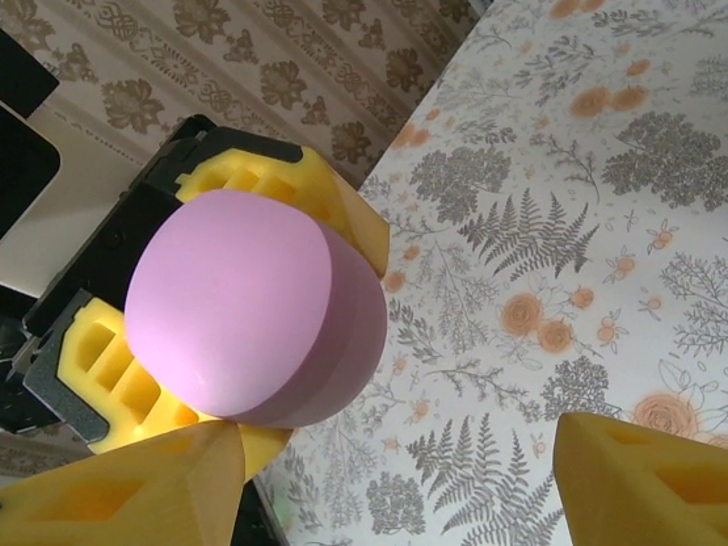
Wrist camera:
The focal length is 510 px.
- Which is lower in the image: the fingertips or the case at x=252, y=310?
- In the image, the fingertips appear lower than the case at x=252, y=310.
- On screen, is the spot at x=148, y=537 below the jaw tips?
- Yes.
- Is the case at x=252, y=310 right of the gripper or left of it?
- Left for the case at x=252, y=310.
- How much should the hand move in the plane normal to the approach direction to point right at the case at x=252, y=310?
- You'd move 2.6 cm to the left and 2.3 cm up.
